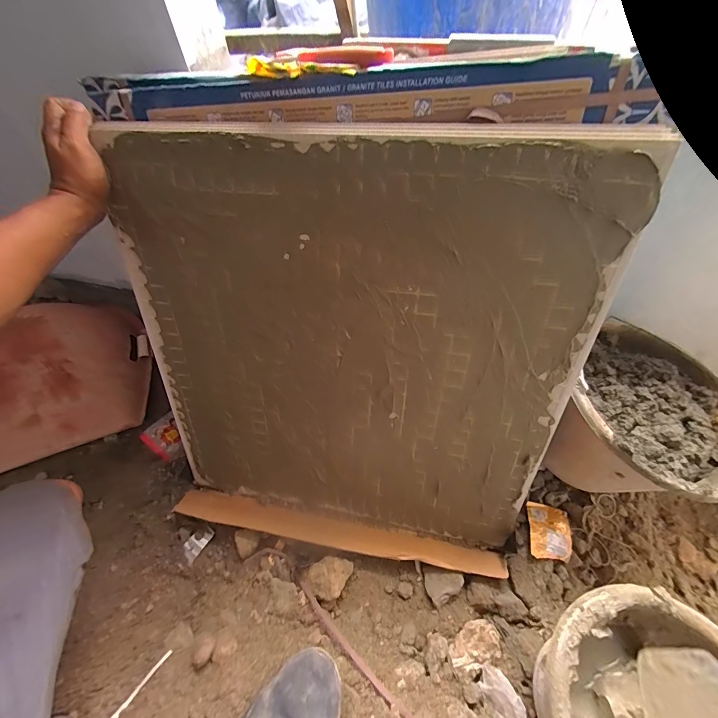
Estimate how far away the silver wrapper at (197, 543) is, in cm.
61.0
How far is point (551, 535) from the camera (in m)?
0.542
